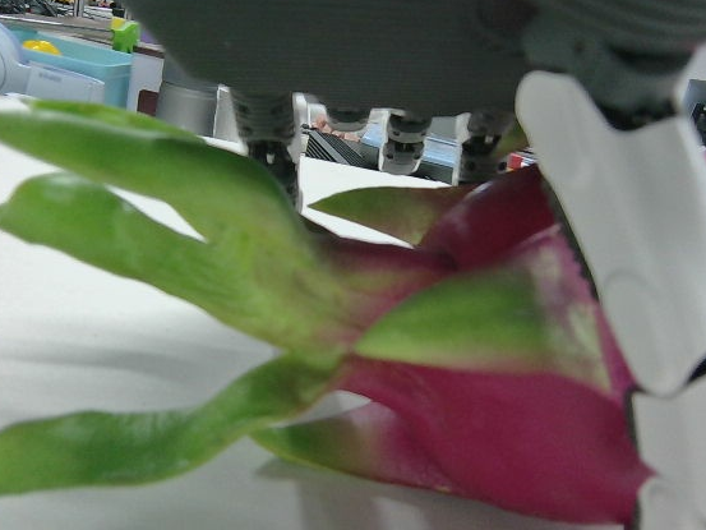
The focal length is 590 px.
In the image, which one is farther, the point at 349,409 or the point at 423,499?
the point at 349,409

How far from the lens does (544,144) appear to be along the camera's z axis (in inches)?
3.16

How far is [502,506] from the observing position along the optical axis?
0.152 metres

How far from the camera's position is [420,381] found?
0.138 m

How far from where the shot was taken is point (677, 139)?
2.73 inches

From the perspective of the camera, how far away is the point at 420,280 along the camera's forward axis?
0.134 m

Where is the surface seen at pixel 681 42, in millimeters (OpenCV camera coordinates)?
(36, -25, 65)

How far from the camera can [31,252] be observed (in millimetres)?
249

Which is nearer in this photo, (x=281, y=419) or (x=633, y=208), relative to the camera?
(x=633, y=208)

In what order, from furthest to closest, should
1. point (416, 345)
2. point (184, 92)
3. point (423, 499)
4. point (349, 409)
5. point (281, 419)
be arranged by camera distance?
point (184, 92) > point (349, 409) > point (423, 499) > point (281, 419) > point (416, 345)

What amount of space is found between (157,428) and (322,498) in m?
0.055

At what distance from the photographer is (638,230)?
7.1 centimetres

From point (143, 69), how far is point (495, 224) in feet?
2.352

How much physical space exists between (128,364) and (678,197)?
171 mm

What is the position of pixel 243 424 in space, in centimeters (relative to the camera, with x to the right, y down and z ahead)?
(-2.2, 3.2, 11.9)

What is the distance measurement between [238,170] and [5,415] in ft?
0.332

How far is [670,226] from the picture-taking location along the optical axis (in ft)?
0.229
